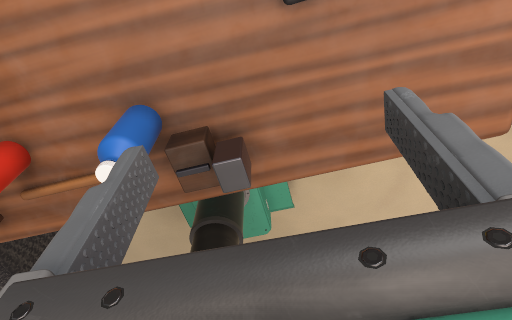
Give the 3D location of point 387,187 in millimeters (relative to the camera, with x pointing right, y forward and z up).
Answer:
(595, 1474, -124)

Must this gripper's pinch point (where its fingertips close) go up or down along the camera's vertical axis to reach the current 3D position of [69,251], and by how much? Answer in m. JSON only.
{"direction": "down", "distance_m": 0.039}

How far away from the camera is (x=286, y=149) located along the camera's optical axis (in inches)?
20.00

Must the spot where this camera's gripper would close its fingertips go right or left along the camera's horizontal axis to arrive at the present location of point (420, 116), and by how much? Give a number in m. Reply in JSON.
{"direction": "right", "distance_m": 0.055}

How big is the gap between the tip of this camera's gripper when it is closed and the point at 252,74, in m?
0.311

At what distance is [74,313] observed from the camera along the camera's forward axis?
0.064 m

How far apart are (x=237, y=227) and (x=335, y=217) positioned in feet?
2.456

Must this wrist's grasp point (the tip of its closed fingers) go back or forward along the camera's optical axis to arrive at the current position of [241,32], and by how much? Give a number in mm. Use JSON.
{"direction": "forward", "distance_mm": 263}

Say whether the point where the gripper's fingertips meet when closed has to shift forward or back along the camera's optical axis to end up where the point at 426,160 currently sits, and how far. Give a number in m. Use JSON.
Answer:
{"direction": "back", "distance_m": 0.046}

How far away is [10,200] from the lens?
1.837 ft

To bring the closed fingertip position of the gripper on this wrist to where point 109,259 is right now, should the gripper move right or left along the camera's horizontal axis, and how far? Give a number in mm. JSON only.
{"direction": "left", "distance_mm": 53}

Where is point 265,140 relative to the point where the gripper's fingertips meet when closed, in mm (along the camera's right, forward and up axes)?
(12, 347, 19)

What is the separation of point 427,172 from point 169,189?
0.488m

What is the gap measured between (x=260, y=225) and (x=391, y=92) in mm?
1172

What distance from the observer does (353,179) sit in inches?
57.07

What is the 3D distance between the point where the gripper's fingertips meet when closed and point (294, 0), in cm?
29.1

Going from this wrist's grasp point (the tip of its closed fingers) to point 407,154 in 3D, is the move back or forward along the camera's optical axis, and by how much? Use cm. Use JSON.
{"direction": "back", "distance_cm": 2.8}

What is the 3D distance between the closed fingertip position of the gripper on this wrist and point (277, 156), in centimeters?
36.4

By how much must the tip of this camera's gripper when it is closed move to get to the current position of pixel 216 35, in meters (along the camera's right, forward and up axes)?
(-0.053, 0.265, 0.149)

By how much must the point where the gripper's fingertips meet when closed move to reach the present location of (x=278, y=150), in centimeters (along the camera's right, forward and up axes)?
(3.2, 35.7, 0.4)
